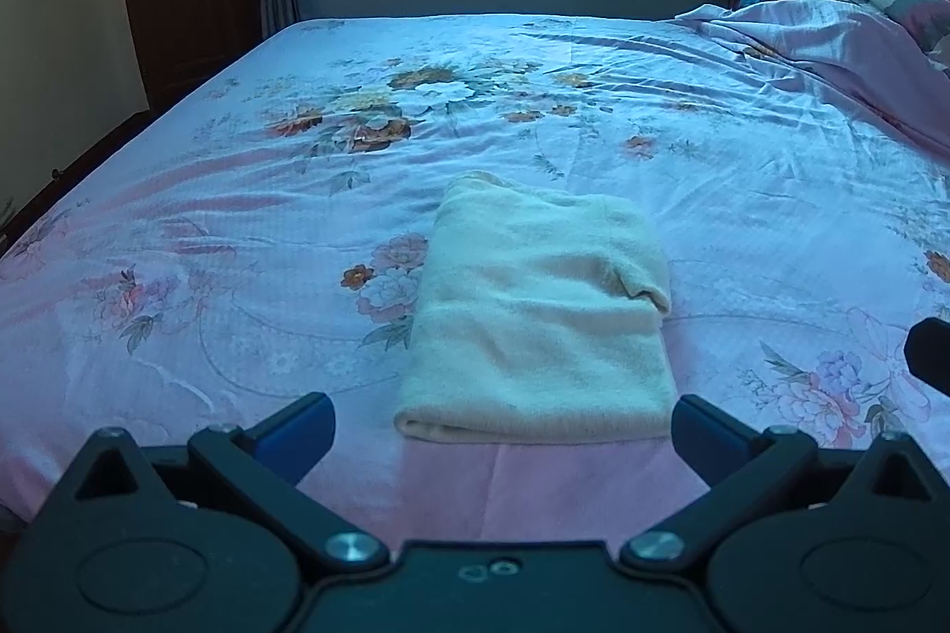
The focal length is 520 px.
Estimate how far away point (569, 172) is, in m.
0.587
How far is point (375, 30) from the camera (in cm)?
120.5
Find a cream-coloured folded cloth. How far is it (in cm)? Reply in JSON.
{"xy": [541, 319], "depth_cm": 35.6}
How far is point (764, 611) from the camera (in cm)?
4.5
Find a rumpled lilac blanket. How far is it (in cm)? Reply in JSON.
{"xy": [819, 42], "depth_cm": 83.5}
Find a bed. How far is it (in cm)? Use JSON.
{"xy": [172, 250], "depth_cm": 49.0}
